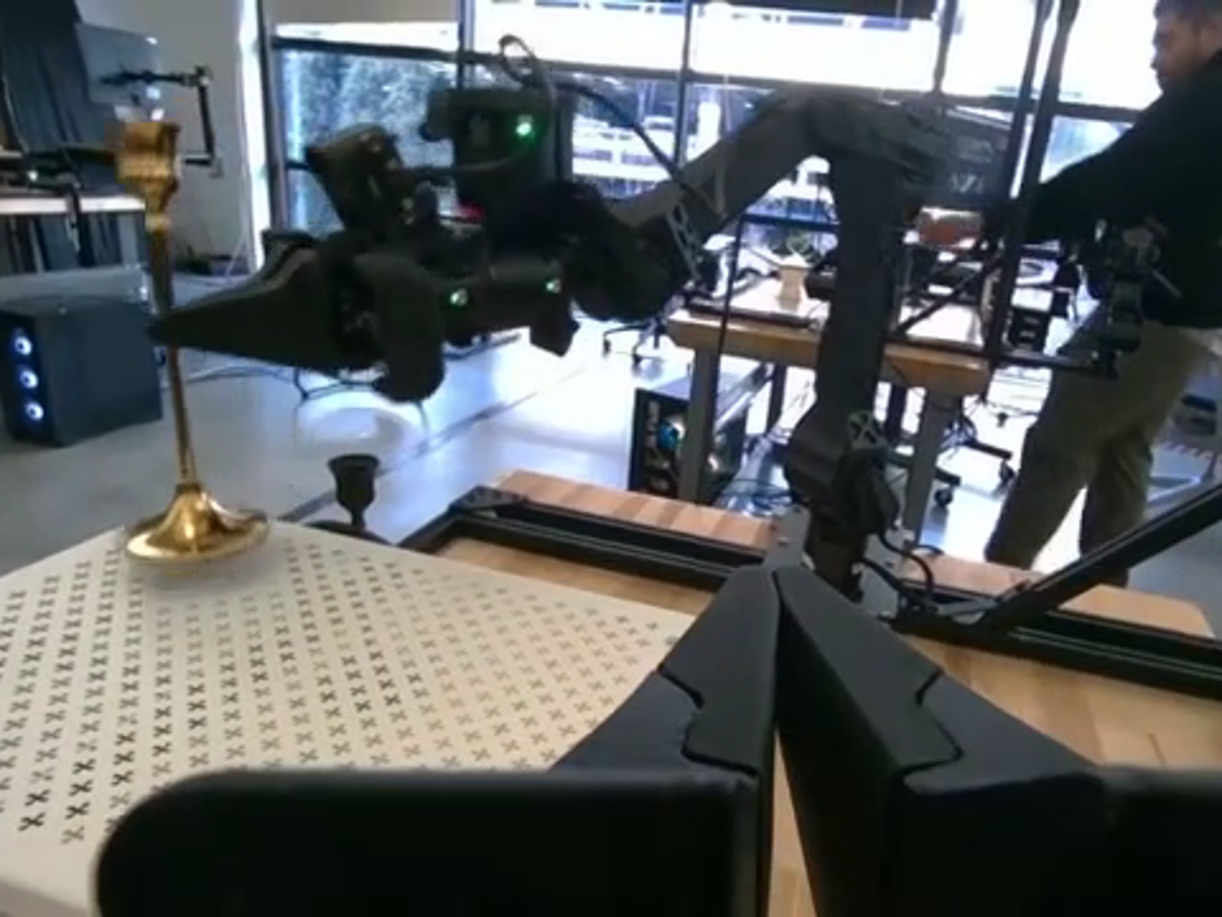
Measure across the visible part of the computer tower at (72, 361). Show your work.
Real size ~ 57.5 cm
Opposite edges: (60, 297), (88, 437)
Size in pixels = sqrt((88 - 60)**2 + (437 - 297)**2) = 143 px
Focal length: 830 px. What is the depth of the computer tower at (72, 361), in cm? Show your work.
Depth = focal length * real size / size in pixels = 830 * 57.5 / 143 = 333.7 cm
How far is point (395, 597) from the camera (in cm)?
42.5
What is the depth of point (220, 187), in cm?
504.3
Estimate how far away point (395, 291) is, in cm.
37.8
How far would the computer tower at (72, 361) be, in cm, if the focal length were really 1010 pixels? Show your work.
Depth = focal length * real size / size in pixels = 1010 * 57.5 / 143 = 406.1 cm
